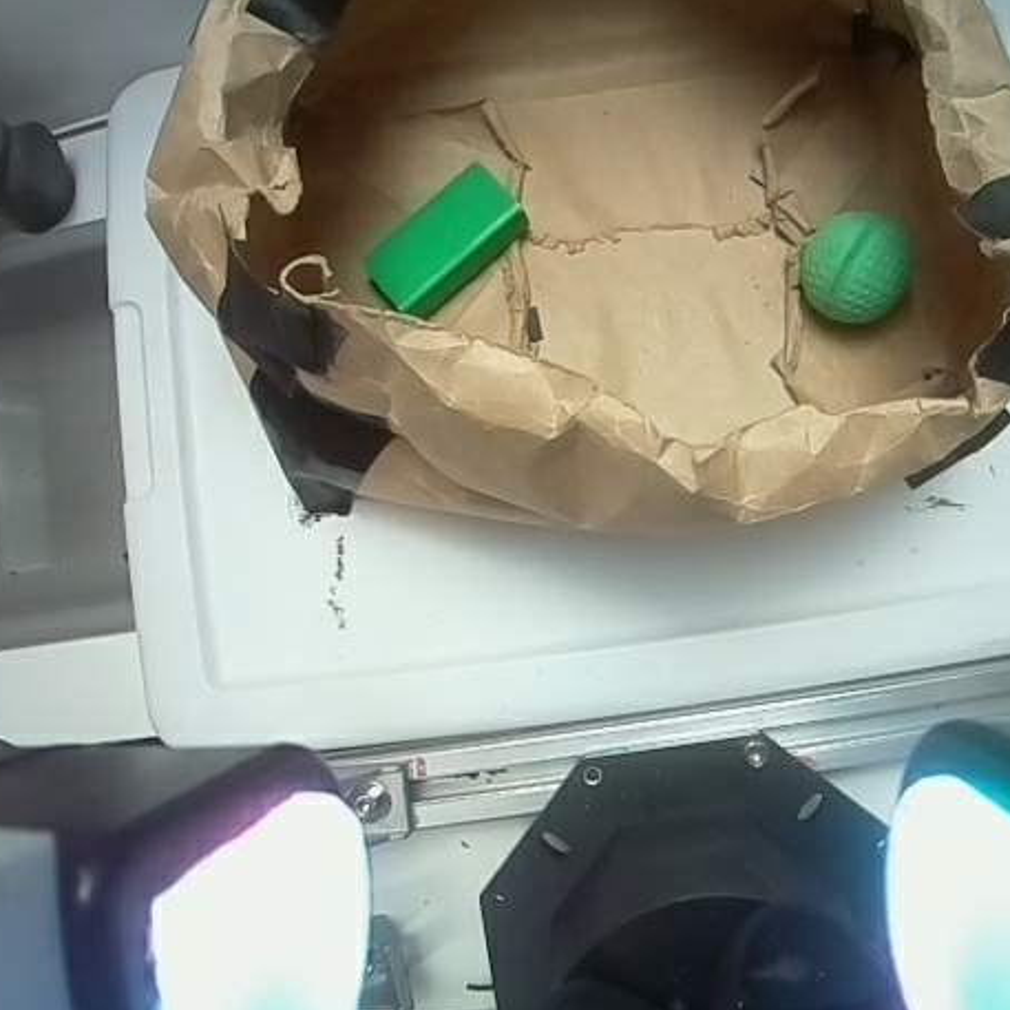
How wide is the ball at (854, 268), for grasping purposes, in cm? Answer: The ball at (854, 268): about 4.0 centimeters.
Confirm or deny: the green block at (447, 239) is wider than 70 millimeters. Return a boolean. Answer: False
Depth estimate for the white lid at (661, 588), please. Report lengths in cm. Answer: Roughly 28.4 centimeters.
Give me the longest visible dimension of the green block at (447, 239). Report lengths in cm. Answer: I'd guess 6.3 centimeters.
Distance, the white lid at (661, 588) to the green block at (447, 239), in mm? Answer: The distance is about 158 millimeters.
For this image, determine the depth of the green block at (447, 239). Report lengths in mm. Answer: Maybe 277 millimeters.
